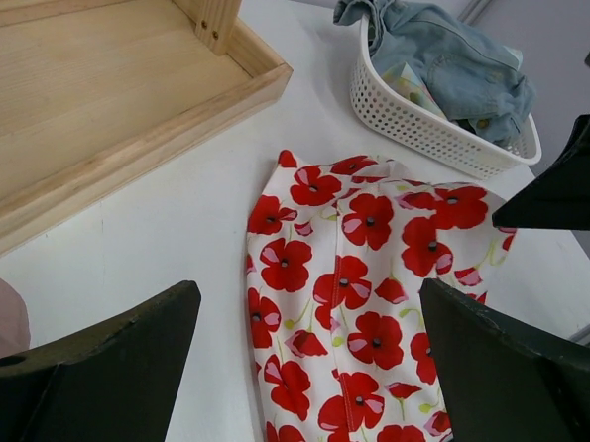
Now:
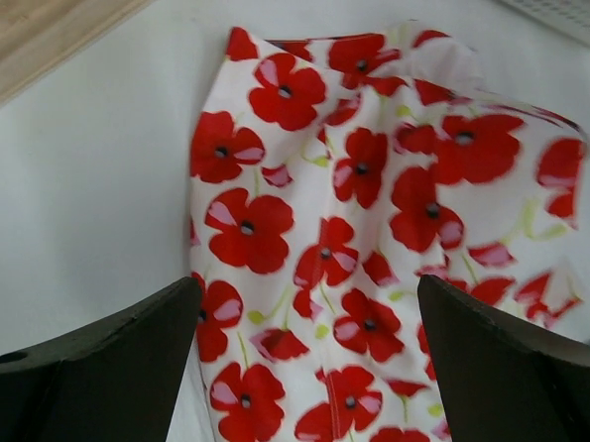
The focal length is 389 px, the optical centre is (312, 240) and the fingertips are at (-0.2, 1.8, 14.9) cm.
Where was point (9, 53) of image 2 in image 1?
[139, 157]
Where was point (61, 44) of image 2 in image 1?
[161, 156]
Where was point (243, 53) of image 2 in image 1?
[288, 163]
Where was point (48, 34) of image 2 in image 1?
[157, 150]
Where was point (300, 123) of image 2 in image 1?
[319, 202]
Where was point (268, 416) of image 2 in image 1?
[299, 404]
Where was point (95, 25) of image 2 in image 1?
[179, 148]
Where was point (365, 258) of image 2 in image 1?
[378, 286]
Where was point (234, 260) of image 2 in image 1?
[276, 285]
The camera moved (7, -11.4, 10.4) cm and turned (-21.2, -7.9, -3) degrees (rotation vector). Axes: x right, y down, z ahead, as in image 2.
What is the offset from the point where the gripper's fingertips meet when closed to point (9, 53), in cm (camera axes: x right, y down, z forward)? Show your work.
Same point in image 1: (139, 157)
Lens distortion: small
Corrected for the turn = (139, 157) rotated by (21.2, 7.9, 3) degrees = (187, -14)
Disparity in x = 187 - 9 = 178 px
Pixels from centre = 187 - 312 = -125 px
Depth = (focal length * move right - pixels from centre * move ahead) / disparity = (389 * 7 - (-125) * 10.4) / 178 = (2723 - (-1300)) / 178 = 4023 / 178 = 22.6 cm
Right of the camera: about -17.8 cm
Down from the camera: about -11.1 cm
Offset = (right, down, depth) - fingertips = (-17.8, -11.1, 22.6) - (-0.2, 1.8, 14.9) = (-17.6, -12.9, 7.7) cm
Between the fingers? no
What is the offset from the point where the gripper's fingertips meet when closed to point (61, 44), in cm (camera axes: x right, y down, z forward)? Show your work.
Same point in image 1: (161, 156)
Lens distortion: small
Corrected for the turn = (161, 156) rotated by (21.2, 7.9, 3) degrees = (210, -16)
Disparity in x = 210 - 61 = 149 px
Pixels from centre = 210 - 312 = -102 px
Depth = (focal length * move right - pixels from centre * move ahead) / disparity = (389 * 7 - (-102) * 10.4) / 149 = (2723 - (-1060.8)) / 149 = 3783.8 / 149 = 25.4 cm
Right of the camera: about -16.6 cm
Down from the camera: about -13.0 cm
Offset = (right, down, depth) - fingertips = (-16.6, -13.0, 25.4) - (-0.2, 1.8, 14.9) = (-16.4, -14.8, 10.5) cm
Between the fingers? no
